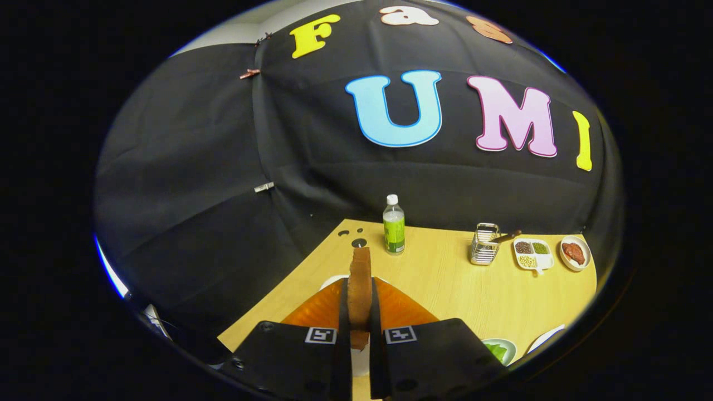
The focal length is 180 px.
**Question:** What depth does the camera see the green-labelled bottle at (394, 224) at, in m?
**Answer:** 0.499 m

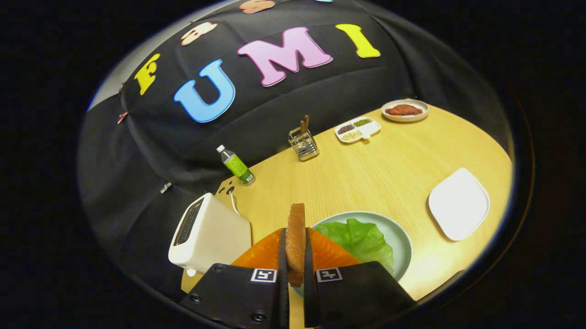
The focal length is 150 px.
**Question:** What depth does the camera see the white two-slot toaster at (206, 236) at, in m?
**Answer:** 0.190 m

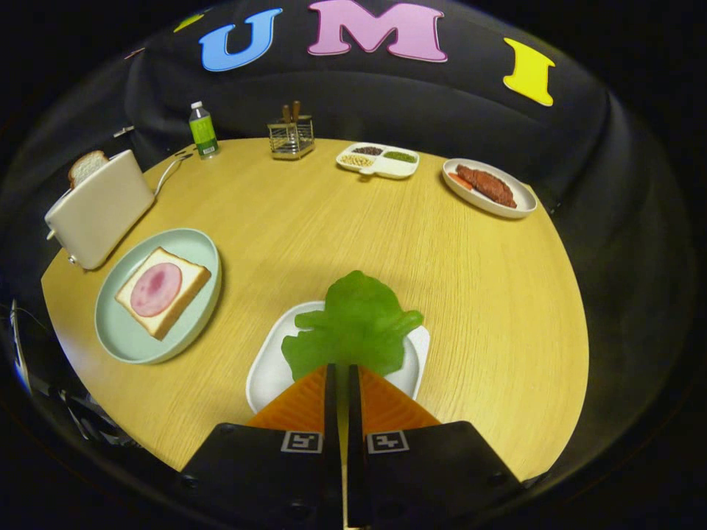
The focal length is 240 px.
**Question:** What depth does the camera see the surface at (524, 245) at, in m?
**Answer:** 0.318 m

